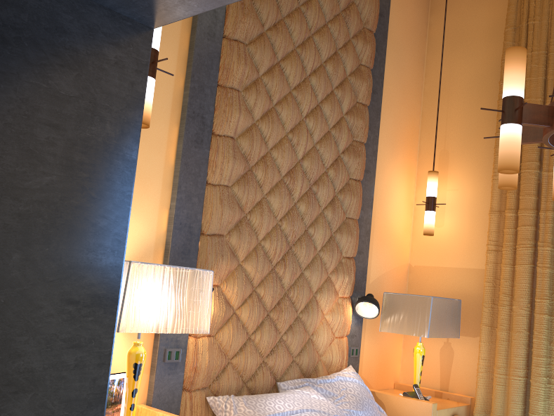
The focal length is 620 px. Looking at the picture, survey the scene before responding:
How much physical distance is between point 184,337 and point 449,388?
8.17ft

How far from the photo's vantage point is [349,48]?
459 centimetres

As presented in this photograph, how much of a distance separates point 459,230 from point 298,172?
1.71m

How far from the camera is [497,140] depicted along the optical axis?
478 centimetres

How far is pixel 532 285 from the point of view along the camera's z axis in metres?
4.45

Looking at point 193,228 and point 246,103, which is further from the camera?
point 246,103

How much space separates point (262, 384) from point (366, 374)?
1294 mm

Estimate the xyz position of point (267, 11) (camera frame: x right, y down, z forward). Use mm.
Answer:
(-55, -1227, 3950)

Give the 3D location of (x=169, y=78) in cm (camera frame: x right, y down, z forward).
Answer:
(-59, -72, 350)

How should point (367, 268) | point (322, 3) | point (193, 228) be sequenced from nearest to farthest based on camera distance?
point (193, 228) → point (322, 3) → point (367, 268)

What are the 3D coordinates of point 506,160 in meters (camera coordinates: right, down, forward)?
(0.95, -0.20, 2.54)

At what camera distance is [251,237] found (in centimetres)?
381

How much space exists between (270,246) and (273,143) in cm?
66

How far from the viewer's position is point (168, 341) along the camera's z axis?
11.1 feet

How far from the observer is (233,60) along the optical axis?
3726 mm

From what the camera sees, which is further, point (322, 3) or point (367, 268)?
point (367, 268)

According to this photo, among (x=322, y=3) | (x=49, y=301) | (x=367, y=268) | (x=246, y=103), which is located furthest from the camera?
(x=367, y=268)

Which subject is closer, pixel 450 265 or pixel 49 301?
pixel 49 301

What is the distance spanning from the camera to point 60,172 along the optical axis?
5.52 feet

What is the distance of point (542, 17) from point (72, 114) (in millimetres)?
4125

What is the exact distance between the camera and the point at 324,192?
434 cm

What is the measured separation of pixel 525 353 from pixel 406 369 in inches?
44.4

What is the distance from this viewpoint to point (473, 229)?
5.00 m
